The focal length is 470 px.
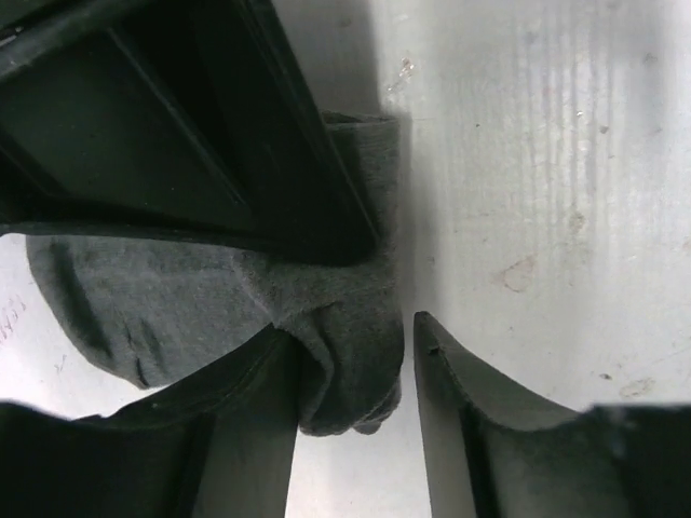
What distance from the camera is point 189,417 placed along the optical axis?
0.225ft

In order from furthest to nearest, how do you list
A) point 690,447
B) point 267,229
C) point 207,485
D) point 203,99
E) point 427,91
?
1. point 427,91
2. point 267,229
3. point 203,99
4. point 207,485
5. point 690,447

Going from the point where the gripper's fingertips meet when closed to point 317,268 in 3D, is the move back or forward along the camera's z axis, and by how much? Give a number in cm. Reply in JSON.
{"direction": "back", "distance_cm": 2.4}

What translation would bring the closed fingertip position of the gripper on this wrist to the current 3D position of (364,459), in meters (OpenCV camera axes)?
(0.003, 0.061, 0.034)

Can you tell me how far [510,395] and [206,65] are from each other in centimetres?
8.0

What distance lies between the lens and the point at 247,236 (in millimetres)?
113

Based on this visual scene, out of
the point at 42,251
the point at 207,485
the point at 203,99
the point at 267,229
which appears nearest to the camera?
the point at 207,485

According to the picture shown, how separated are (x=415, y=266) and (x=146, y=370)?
104 millimetres

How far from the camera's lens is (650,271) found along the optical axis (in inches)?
5.52

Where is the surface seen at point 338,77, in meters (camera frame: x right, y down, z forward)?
(-0.002, -0.054, 0.140)

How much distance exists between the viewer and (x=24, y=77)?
0.264 ft

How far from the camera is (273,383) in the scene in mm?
100

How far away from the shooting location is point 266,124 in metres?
0.098

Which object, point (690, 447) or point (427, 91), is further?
point (427, 91)

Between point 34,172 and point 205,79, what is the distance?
0.122ft

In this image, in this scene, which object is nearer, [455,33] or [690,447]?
[690,447]

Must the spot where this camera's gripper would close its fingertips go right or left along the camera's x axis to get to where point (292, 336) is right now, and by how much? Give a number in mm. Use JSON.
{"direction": "left", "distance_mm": 18}

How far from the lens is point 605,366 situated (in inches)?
6.02

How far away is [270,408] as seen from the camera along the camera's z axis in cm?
9.7

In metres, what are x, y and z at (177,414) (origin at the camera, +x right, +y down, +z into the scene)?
(-0.025, 0.023, 0.070)

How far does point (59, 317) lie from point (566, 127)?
0.581ft

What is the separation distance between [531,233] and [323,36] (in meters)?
0.087

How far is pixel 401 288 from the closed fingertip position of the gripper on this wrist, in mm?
19

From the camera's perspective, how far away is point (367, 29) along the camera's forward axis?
13.5 centimetres

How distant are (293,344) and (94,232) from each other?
0.052 metres

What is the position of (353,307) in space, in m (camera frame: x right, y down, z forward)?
(0.002, 0.013, 0.130)
